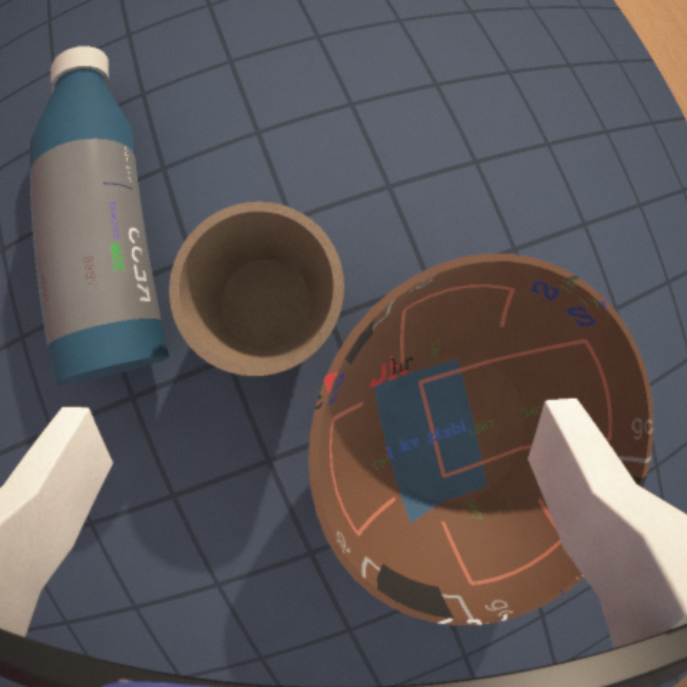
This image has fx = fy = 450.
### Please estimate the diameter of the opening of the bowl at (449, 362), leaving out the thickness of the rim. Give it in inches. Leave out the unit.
5

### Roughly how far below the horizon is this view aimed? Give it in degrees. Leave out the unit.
84

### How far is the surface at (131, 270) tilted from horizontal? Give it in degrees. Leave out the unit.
60

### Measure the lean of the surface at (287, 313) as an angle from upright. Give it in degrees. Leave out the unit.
90

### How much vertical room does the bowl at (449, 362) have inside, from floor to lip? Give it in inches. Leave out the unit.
2

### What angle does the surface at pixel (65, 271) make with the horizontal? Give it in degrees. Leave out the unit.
3

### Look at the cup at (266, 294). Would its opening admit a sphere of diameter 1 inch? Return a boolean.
true

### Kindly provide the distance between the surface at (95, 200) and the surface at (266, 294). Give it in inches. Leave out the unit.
3

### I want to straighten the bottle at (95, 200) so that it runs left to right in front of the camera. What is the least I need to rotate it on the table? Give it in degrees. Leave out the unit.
76

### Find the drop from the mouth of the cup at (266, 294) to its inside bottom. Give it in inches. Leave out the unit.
2

